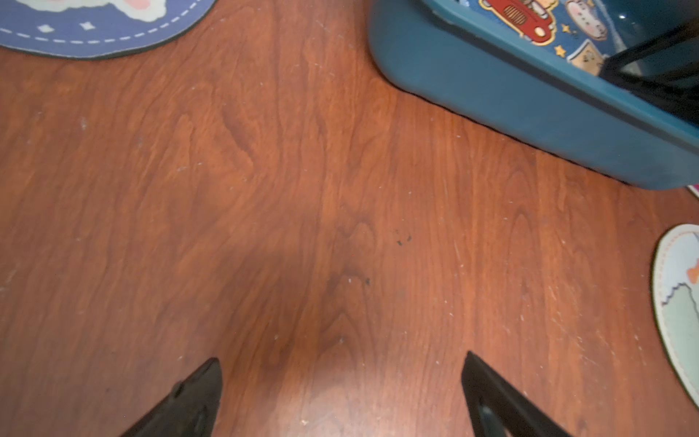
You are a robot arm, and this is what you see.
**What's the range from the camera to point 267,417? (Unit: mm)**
Approximately 126 mm.

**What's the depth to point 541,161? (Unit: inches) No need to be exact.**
Approximately 9 in.

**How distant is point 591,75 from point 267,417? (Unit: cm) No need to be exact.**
Approximately 26 cm.

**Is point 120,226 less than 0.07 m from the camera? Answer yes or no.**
No.

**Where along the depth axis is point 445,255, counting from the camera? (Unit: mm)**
Approximately 173 mm.

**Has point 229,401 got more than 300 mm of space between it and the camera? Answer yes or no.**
No.

